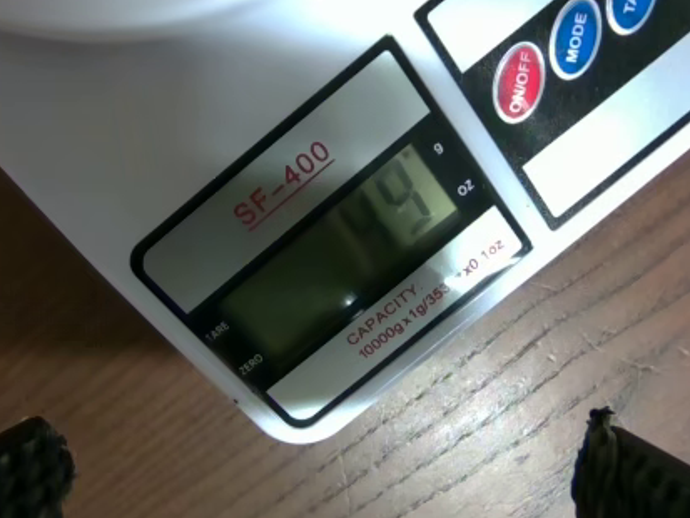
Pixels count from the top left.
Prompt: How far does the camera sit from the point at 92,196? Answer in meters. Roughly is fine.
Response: The depth is 0.10 meters.

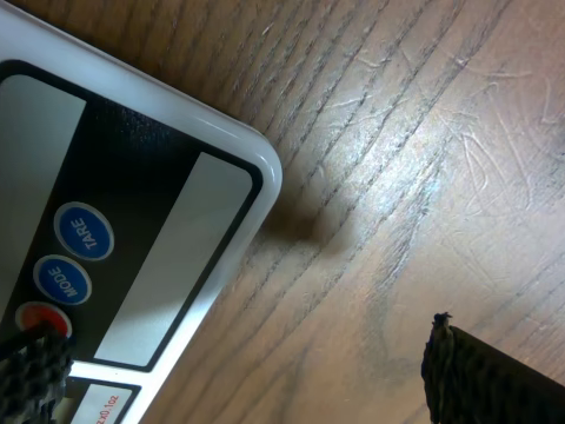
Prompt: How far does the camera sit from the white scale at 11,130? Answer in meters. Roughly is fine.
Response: The depth is 0.06 meters.

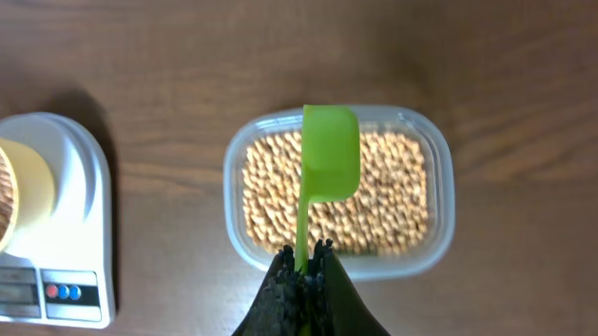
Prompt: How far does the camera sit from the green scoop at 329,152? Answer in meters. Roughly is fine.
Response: The depth is 0.11 meters.

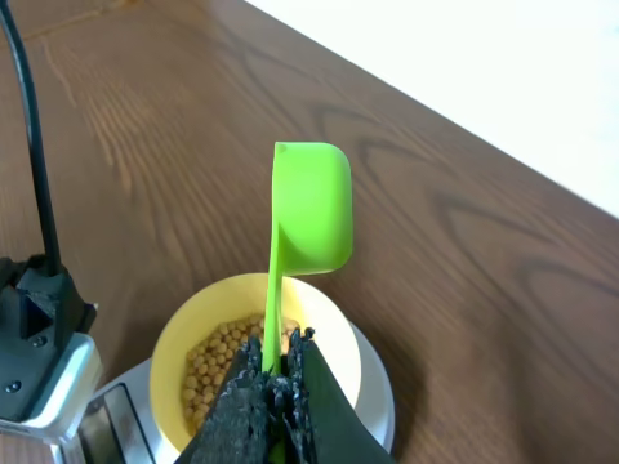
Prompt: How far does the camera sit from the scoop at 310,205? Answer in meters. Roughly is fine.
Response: The depth is 0.11 meters.

